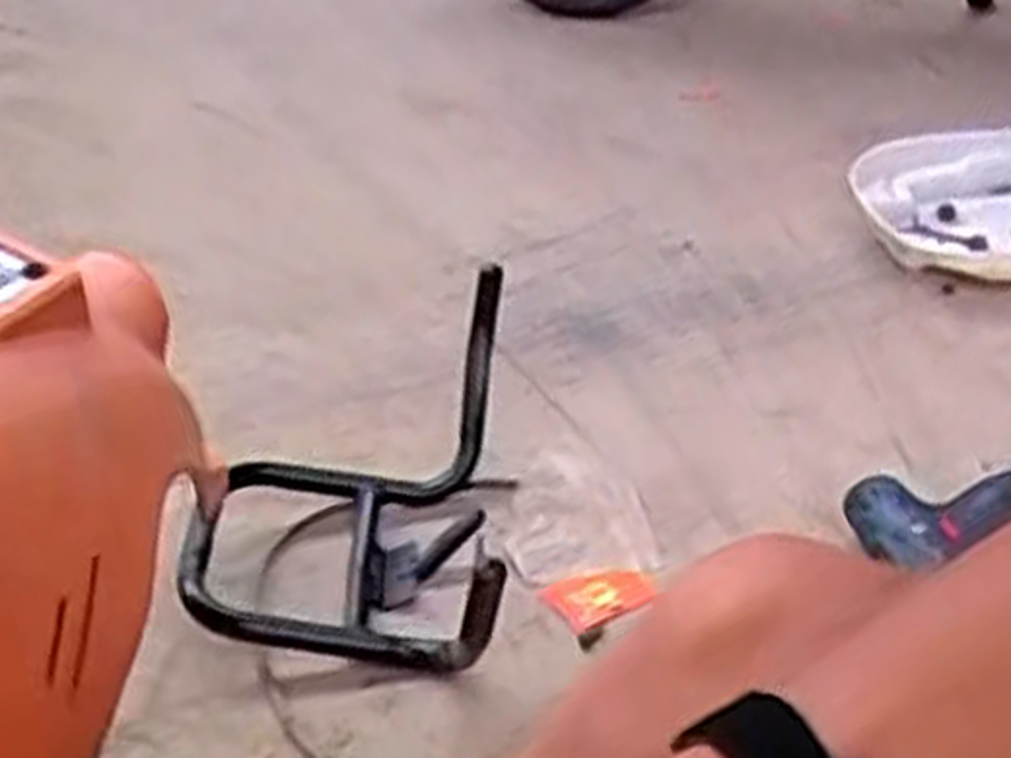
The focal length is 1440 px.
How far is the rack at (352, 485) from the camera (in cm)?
97.0
